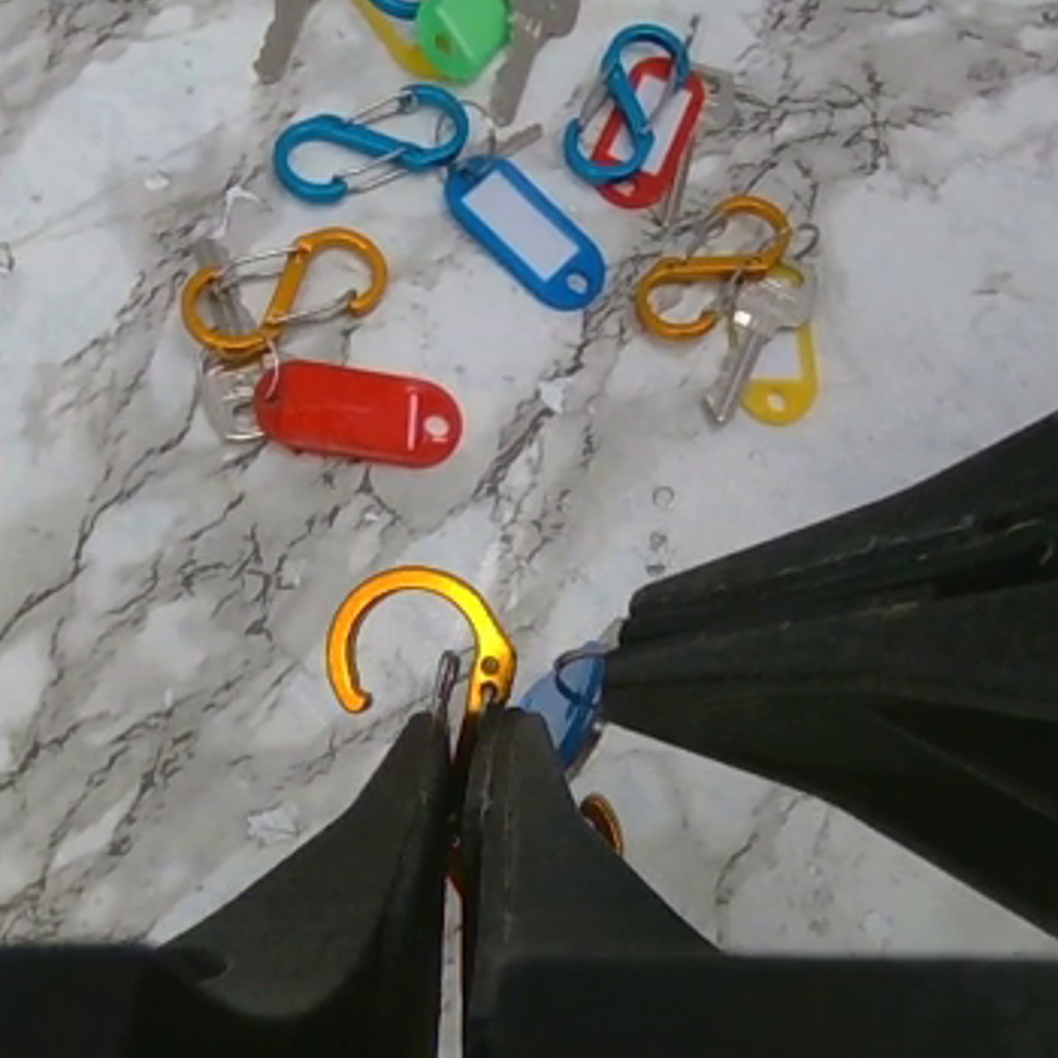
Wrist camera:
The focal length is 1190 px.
Vertical direction in the photo, the red-tagged key at <318, 409> to the blue clip at <352, 131>: up.
With the camera unmoved, the horizontal direction the blue clip at <352, 131> must move in to be centred is right.
For it to be horizontally centred in the picture, the red-tagged key at <318, 409> would have to travel to the right.
